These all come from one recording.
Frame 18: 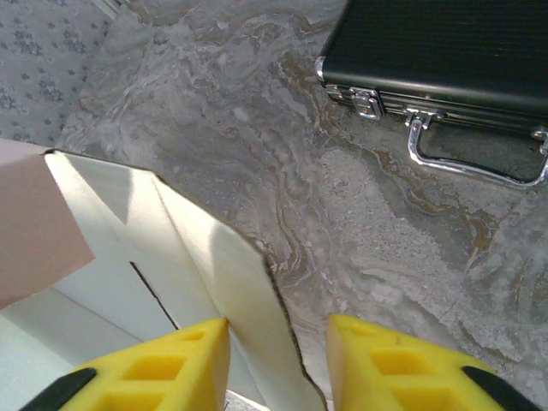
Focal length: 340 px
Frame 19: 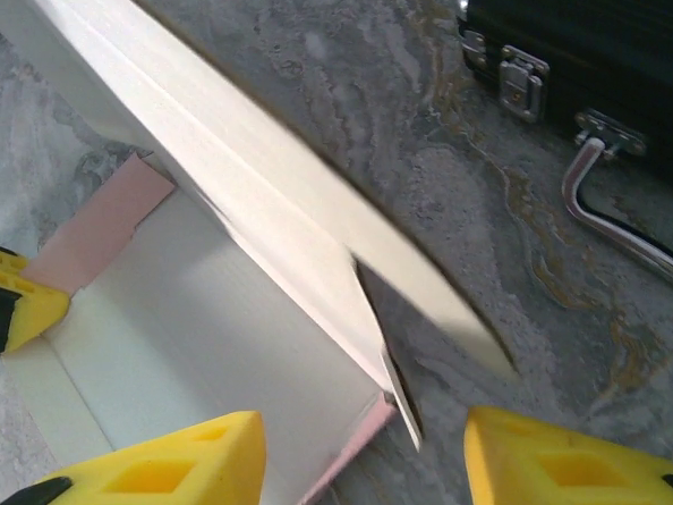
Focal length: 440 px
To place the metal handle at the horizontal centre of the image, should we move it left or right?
left

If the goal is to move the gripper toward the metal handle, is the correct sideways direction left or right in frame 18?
right

